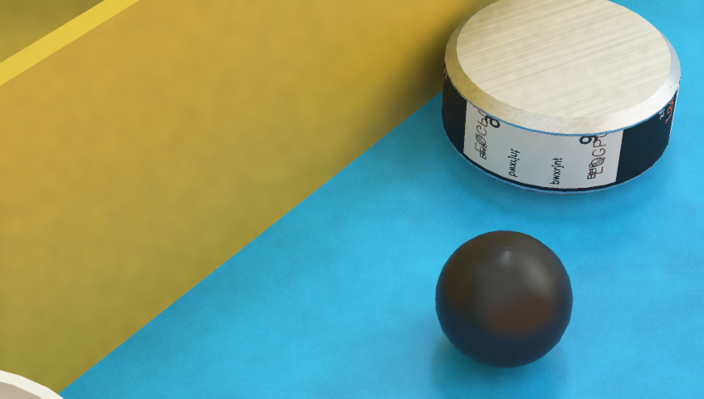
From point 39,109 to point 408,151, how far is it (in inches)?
7.33

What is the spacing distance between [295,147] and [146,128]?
8.3 centimetres

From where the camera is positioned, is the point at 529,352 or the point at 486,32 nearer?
the point at 529,352

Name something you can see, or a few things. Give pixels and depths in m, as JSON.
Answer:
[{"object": "can", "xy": [559, 94], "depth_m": 0.544}]

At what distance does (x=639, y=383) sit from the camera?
1.608ft

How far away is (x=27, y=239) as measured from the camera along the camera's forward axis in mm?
442

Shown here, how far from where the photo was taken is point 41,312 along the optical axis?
1.513 ft

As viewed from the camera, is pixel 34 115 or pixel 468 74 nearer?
pixel 34 115

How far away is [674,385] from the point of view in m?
0.490

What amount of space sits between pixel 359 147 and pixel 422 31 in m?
0.048

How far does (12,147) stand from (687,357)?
223mm

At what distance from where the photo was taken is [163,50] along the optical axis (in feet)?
1.492

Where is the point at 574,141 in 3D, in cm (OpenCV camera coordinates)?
(7.6, -2.0, 53.6)

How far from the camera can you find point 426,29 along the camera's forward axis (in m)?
0.573

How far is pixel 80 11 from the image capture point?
63.8cm

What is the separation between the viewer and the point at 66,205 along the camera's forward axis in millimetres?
449

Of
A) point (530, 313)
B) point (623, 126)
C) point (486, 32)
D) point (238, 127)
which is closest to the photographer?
point (530, 313)

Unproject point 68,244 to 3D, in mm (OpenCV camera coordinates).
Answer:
(-83, 13, 458)
